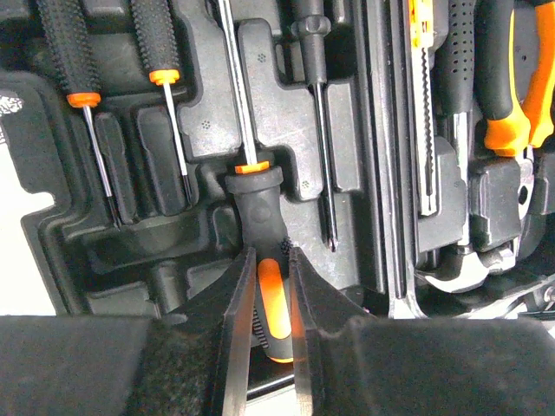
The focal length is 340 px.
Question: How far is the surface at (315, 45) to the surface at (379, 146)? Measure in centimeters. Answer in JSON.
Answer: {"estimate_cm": 5}

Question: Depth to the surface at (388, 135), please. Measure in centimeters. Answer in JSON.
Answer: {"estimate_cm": 16}

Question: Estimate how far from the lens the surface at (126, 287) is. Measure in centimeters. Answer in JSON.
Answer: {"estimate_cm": 14}

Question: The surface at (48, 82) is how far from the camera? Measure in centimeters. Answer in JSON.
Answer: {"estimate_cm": 11}

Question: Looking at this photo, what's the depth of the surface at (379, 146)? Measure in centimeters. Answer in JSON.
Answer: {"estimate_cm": 15}

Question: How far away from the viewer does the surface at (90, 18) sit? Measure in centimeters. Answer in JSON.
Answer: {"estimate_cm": 12}

